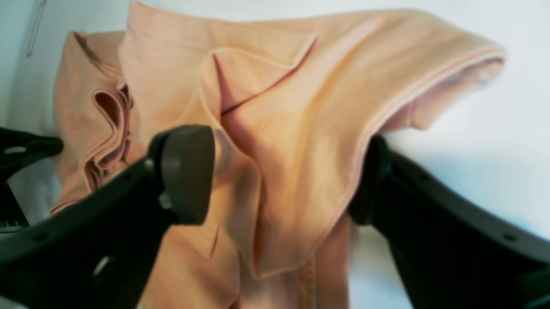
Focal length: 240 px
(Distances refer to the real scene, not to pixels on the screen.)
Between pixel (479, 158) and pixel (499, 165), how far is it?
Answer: 8 mm
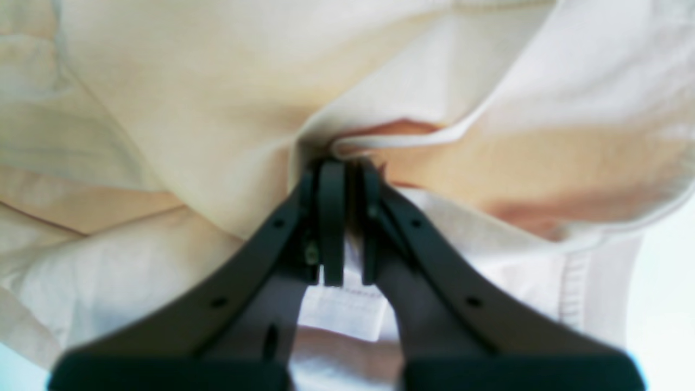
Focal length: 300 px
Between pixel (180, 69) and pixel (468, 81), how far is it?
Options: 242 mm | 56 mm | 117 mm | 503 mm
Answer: 117 mm
